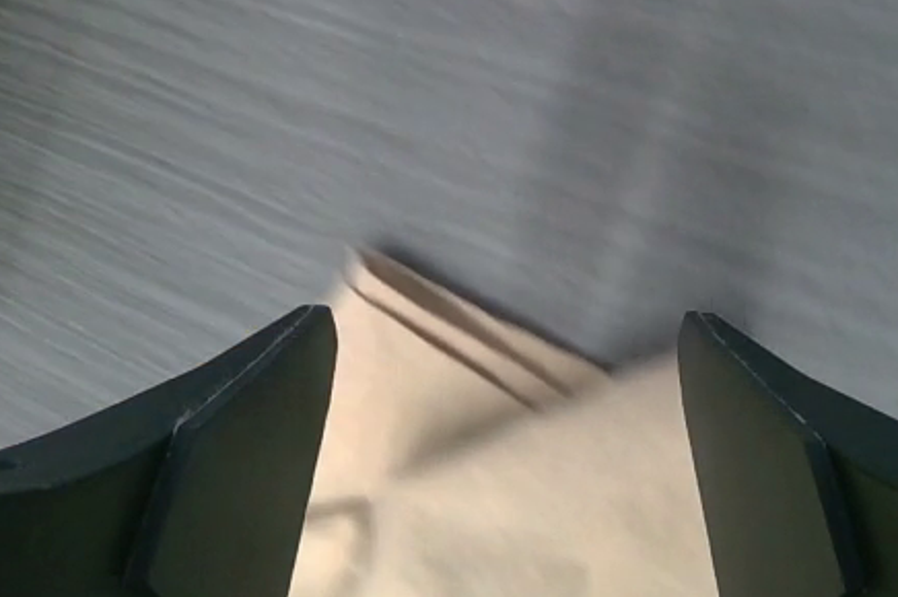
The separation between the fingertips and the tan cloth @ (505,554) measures 0.107m.
